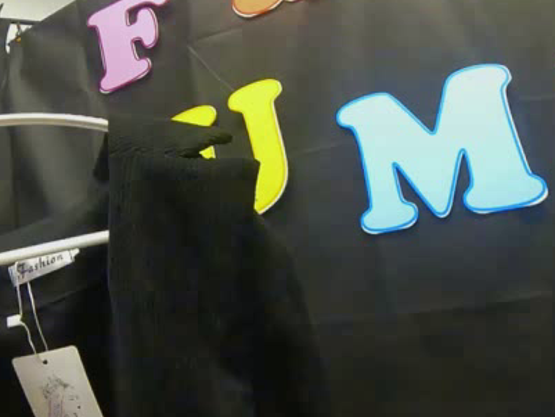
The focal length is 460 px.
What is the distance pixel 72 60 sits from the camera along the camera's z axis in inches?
46.20

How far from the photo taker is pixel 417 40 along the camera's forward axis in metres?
0.765

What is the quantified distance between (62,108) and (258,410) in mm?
1235

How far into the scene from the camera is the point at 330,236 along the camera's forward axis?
77.8cm

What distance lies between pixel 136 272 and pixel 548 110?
730mm

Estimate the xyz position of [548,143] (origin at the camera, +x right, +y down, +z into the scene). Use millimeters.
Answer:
(450, -147, 637)

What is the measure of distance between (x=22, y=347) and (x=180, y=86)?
866 millimetres

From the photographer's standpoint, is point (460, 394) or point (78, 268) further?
point (460, 394)

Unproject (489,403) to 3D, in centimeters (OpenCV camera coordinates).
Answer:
(36.9, 36.6, 62.1)

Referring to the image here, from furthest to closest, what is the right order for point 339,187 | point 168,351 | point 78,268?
point 339,187
point 78,268
point 168,351

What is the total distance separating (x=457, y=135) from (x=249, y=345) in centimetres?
63.7

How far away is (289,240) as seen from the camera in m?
0.811

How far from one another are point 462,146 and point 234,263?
61.7cm

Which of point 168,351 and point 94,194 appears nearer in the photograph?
point 168,351

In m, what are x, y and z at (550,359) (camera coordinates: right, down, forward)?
(0.460, 0.265, 0.591)

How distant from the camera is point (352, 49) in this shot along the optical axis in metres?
0.819

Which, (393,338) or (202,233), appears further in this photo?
(393,338)

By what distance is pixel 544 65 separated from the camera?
2.144 ft

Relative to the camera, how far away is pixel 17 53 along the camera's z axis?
1.304m

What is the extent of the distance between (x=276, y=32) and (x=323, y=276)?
60.2 cm

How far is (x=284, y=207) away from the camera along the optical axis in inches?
32.51

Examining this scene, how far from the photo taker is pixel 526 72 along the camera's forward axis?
0.667 m

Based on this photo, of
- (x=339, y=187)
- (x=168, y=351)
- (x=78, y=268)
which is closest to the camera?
(x=168, y=351)
